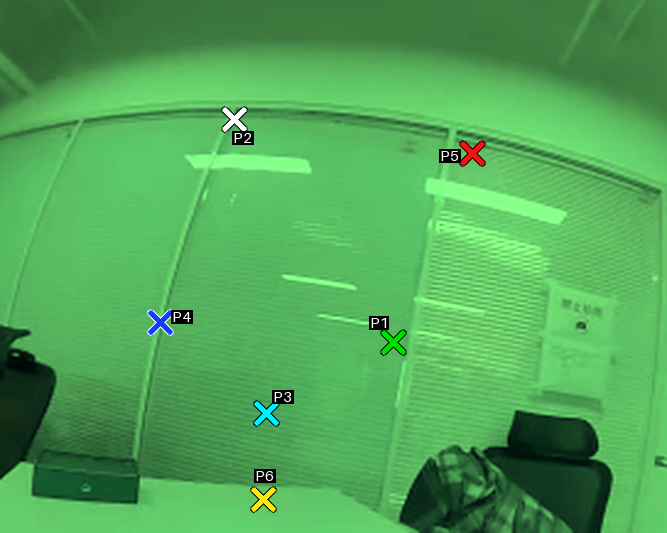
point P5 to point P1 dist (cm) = 95
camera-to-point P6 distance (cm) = 94
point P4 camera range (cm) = 161
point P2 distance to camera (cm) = 196
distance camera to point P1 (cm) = 140
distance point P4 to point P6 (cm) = 95
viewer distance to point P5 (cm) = 166
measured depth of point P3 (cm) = 138
